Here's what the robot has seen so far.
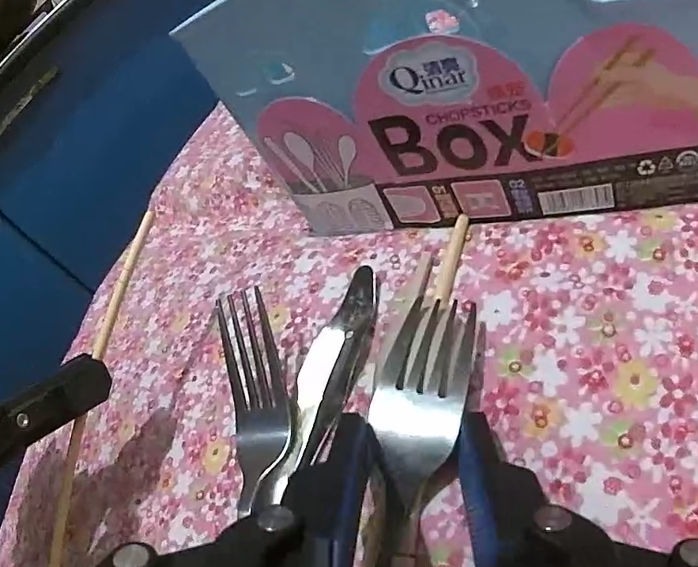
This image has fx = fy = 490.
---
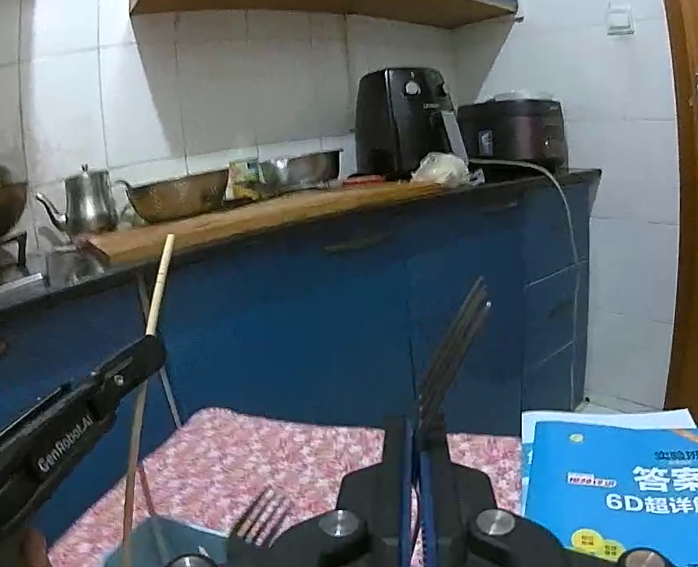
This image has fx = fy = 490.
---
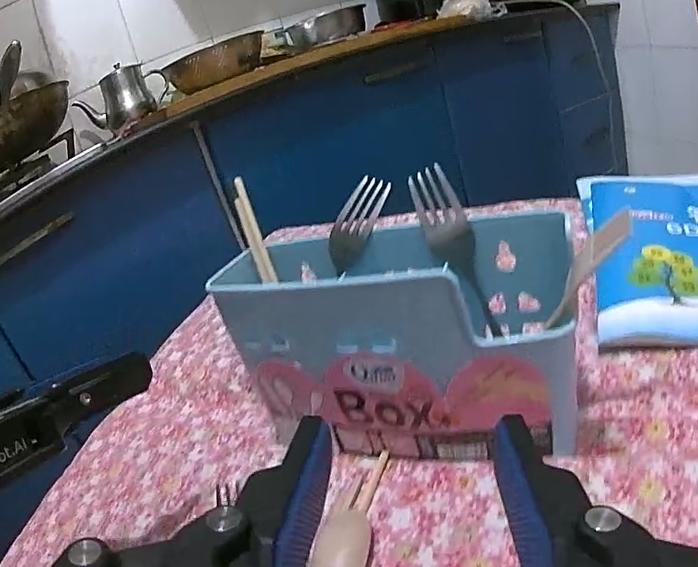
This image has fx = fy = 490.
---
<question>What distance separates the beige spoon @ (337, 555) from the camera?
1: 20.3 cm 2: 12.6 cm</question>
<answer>1</answer>
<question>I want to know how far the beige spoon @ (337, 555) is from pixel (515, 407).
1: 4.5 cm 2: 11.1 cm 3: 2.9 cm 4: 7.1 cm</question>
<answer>2</answer>
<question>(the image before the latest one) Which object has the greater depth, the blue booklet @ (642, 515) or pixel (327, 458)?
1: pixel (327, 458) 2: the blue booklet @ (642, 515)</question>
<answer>1</answer>
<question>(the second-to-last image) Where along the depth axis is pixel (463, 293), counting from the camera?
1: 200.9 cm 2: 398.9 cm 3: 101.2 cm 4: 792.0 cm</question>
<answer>3</answer>
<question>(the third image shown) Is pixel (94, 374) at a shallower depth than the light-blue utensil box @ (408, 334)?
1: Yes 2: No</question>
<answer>1</answer>
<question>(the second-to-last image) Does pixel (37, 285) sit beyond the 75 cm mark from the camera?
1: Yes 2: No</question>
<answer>2</answer>
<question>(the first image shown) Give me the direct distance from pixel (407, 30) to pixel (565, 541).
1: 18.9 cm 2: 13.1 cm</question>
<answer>2</answer>
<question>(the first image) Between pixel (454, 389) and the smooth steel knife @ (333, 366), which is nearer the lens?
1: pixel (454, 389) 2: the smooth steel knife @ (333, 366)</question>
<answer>1</answer>
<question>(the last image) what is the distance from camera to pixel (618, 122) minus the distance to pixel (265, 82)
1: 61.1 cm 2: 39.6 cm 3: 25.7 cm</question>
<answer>1</answer>
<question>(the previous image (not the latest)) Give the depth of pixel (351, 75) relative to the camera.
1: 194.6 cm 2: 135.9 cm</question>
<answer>2</answer>
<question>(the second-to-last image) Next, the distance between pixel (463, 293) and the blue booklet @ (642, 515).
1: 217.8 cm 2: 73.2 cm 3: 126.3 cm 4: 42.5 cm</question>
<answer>2</answer>
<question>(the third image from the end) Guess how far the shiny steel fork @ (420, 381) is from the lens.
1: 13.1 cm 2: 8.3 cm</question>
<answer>1</answer>
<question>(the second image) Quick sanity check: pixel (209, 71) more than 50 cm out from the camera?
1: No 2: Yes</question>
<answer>2</answer>
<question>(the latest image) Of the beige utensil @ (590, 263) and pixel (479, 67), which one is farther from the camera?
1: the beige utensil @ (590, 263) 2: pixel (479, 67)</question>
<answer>2</answer>
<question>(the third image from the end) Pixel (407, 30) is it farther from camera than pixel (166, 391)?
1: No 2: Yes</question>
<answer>1</answer>
